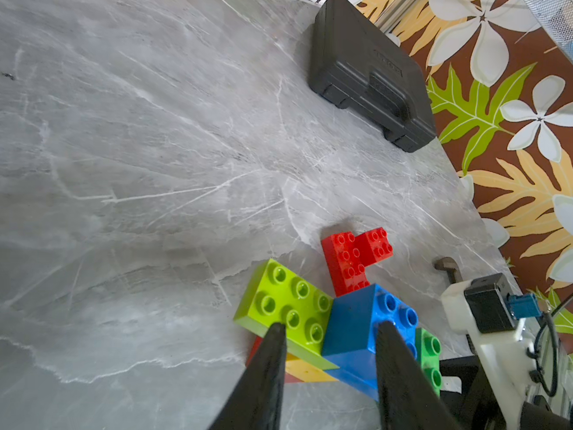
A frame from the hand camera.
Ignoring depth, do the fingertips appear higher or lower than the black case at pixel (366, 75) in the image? In the image, the fingertips appear lower than the black case at pixel (366, 75).
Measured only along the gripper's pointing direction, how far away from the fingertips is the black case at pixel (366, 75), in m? 0.371 metres from the fingertips.
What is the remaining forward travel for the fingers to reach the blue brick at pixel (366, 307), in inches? 1.7 inches more.
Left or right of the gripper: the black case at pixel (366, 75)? Right!
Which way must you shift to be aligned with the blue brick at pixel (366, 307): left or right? I'd say right.
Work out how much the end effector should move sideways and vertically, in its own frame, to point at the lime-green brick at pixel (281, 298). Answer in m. The gripper should go 0.027 metres left and 0.042 metres down.
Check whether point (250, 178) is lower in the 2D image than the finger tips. Nope.
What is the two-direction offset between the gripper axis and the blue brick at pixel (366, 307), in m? To center the blue brick at pixel (366, 307) on the tool axis, the gripper moves 0.018 metres right and 0.039 metres down.
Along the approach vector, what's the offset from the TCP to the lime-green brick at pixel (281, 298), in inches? 2.1 inches in the pointing direction.
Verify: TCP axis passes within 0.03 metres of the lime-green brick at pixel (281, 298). Nope
